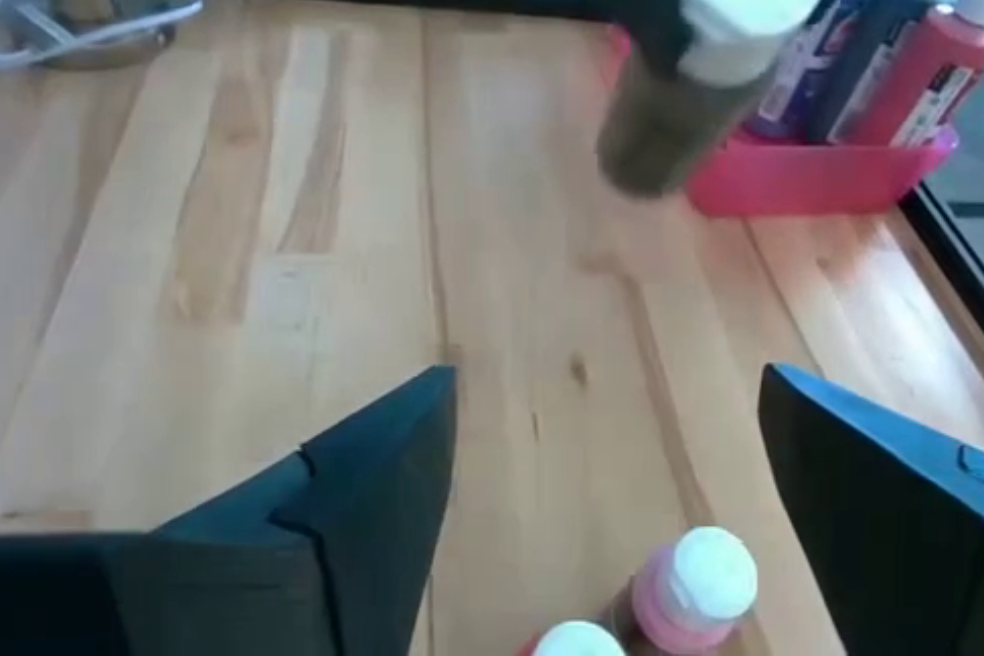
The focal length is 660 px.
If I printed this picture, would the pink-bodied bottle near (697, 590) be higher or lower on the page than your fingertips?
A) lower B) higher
A) lower
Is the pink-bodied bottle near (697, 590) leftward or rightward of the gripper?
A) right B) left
A) right
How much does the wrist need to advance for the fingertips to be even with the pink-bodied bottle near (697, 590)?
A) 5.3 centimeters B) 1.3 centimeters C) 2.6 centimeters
A) 5.3 centimeters
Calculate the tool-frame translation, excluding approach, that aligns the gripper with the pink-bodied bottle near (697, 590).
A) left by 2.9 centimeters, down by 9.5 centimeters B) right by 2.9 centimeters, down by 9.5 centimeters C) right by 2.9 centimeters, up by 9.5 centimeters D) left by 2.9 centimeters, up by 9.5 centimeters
B) right by 2.9 centimeters, down by 9.5 centimeters
